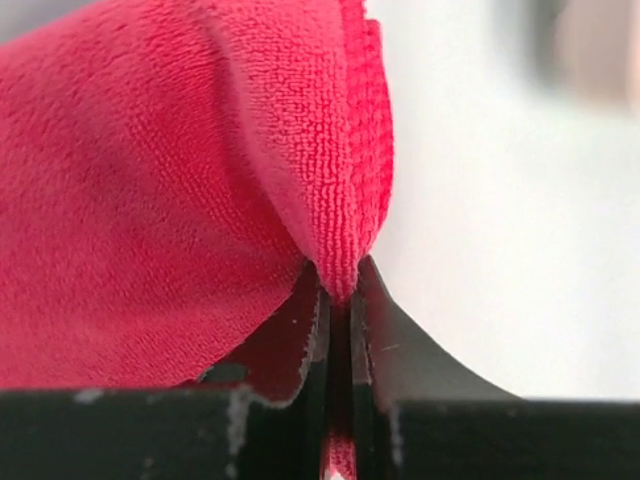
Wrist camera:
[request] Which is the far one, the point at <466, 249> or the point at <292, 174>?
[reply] point at <466, 249>
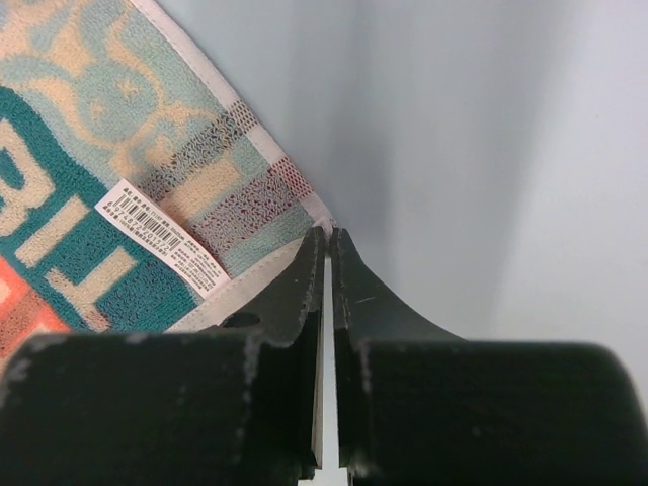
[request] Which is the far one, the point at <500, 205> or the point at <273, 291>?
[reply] point at <500, 205>
